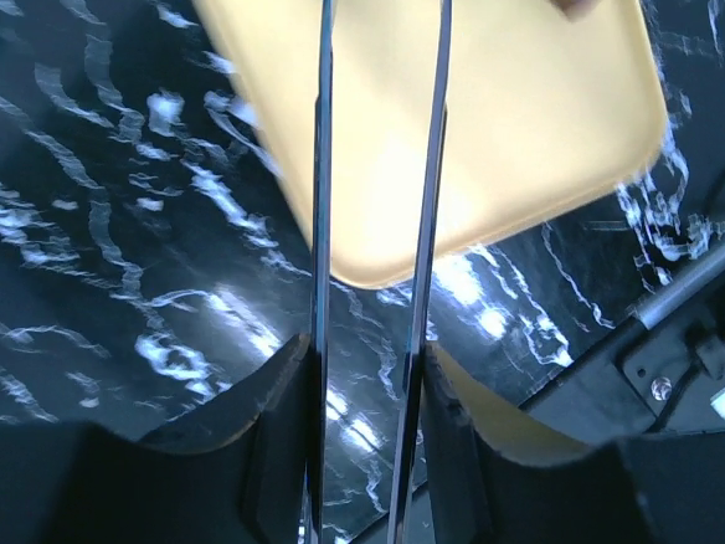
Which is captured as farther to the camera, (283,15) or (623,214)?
(623,214)

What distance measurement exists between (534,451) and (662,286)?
1.018ft

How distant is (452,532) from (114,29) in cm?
29.8

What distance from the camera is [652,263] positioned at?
314 mm

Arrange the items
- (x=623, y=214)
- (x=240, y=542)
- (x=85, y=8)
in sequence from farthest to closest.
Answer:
(x=623, y=214) > (x=85, y=8) > (x=240, y=542)

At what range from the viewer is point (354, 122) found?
11.10 inches

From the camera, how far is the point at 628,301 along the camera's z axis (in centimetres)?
31.8

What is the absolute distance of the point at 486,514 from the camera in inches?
2.43

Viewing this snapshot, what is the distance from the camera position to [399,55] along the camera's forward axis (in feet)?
0.91

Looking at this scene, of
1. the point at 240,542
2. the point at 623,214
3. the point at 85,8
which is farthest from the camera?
the point at 623,214

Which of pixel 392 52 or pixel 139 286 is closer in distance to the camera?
pixel 392 52

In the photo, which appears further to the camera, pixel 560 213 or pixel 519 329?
pixel 519 329

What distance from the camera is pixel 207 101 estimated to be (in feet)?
0.92

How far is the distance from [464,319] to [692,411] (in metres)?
0.18

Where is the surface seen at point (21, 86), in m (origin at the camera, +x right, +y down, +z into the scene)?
(-0.188, -0.103, 0.273)

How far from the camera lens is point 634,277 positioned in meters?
0.32

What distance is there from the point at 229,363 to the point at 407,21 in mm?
231

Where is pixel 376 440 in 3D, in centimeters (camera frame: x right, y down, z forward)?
(1.0, 11.6, 32.9)

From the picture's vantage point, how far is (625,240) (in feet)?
1.01

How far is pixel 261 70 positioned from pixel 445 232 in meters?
0.14

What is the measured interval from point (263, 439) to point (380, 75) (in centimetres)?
24.6

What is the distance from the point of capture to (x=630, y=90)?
0.29m

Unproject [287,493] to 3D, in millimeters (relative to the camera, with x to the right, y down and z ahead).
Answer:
(-15, 45, 97)
